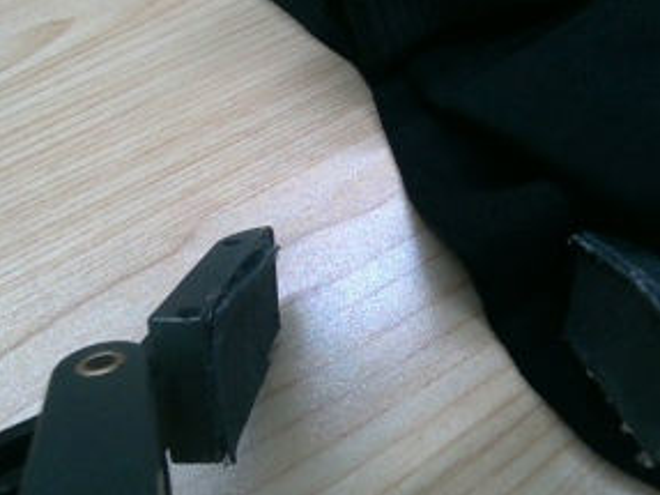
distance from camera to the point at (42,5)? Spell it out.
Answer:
seventeen centimetres
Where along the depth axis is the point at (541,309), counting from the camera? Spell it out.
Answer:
nine centimetres
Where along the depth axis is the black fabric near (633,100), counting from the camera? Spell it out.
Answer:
nine centimetres
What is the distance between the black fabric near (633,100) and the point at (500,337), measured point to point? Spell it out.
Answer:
five centimetres
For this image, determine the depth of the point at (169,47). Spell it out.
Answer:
fifteen centimetres
